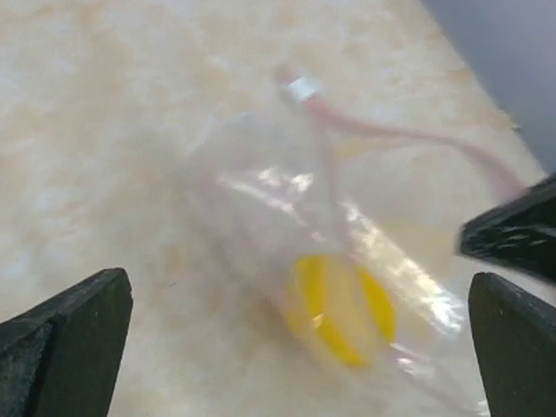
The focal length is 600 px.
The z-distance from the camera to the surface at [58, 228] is 396 millimeters.
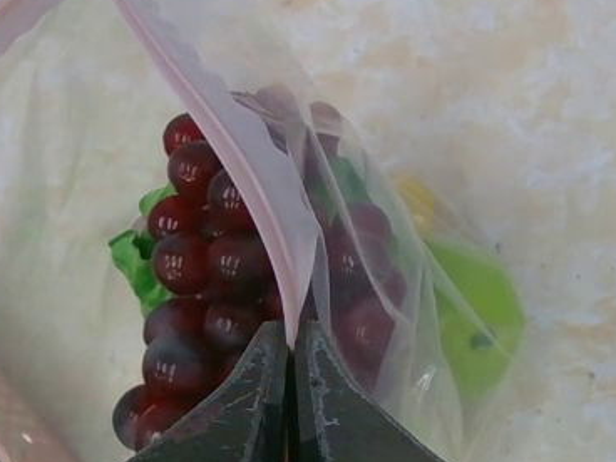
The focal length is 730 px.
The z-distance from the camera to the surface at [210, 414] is 95 millimeters.
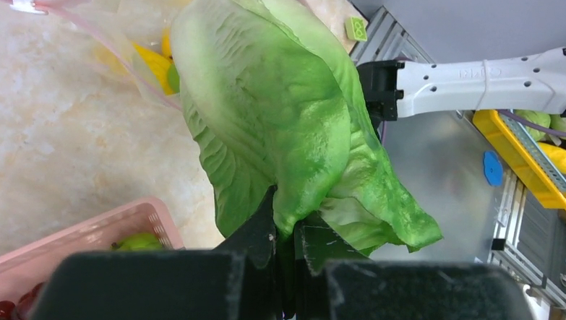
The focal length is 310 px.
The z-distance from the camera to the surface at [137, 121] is 414 millimeters.
